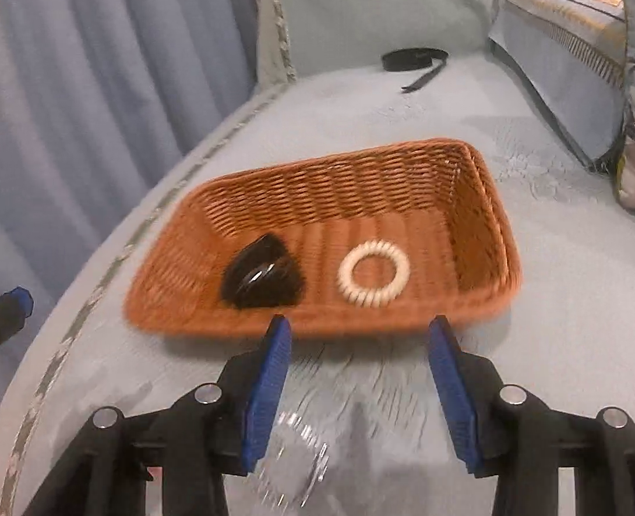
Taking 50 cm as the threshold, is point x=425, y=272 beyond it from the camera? No
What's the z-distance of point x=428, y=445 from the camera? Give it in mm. 186 mm
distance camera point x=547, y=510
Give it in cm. 4.0 cm
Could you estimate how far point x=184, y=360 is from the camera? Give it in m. 0.288 m
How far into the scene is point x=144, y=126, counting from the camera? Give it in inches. 28.9 in
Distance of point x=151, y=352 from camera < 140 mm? No
